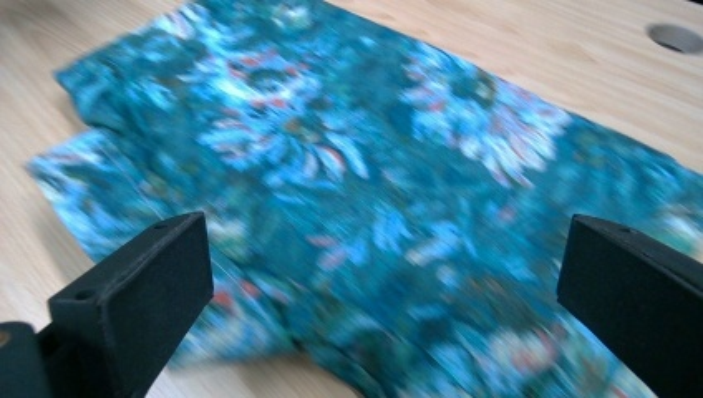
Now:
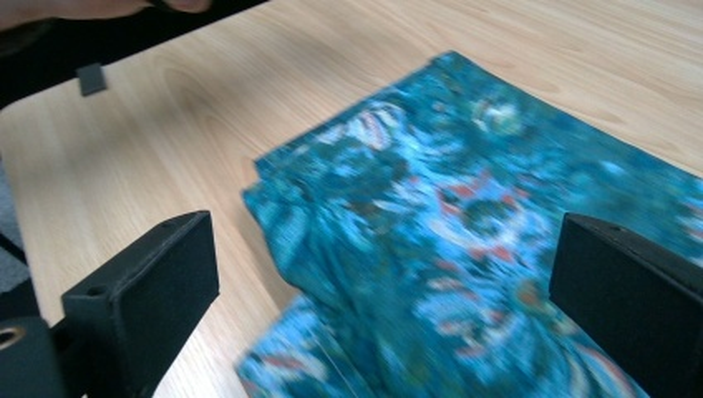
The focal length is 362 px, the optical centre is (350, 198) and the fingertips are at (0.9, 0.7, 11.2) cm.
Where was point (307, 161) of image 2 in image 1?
[117, 48]
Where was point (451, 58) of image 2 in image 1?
out of view
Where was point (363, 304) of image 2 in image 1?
[154, 136]
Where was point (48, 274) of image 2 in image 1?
out of view
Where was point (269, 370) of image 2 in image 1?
[52, 161]
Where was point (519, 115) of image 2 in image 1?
[310, 14]
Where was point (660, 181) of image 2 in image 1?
[395, 45]
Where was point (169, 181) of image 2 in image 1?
out of view
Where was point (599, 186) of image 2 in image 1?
[358, 55]
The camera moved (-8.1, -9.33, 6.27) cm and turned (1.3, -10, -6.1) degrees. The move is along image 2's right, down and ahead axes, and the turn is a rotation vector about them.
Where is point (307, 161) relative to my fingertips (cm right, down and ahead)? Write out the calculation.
In image 1: (117, 48)
Lens distortion: small
Corrected for the turn = (117, 48) rotated by (-1.3, 10, 6.1) degrees = (214, 51)
Disparity in y = 51 - 161 = -110 px
Pixels from centre = 51 - 198 = -147 px
Depth = (focal length * move down - pixels from centre * move ahead) / disparity = (362 * (-9.33) - (-147) * 6.27) / (-110) = (-3377.46 - (-921.69)) / (-110) = -2455.77 / (-110) = 22.3 cm
Right of the camera = (x - centre x) * depth / focal length = (307 - 350) * 22.3 / 362 = -2.6 cm
Down from the camera = (y - centre y) * depth / focal length = (161 - 198) * 22.3 / 362 = -2.3 cm
From the fingertips = (right, down, depth) - fingertips = (-2.6, -2.3, 22.3) - (0.9, 0.7, 11.2) = (-3.5, -3.0, 11.1) cm
Between the fingers? no
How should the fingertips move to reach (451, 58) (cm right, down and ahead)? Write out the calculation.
In image 1: out of view, so can't triangulate
Depth ~ 27.3 cm
Right of the camera = (x - centre x) * depth / focal length = (451 - 350) * 27.3 / 362 = 7.6 cm
Down from the camera = (y - centre y) * depth / focal length = (58 - 198) * 27.3 / 362 = -10.6 cm
From the fingertips = (right, down, depth) - fingertips = (7.6, -10.6, 27.3) - (0.9, 0.7, 11.2) = (6.7, -11.3, 16.1) cm
Between the fingers? no
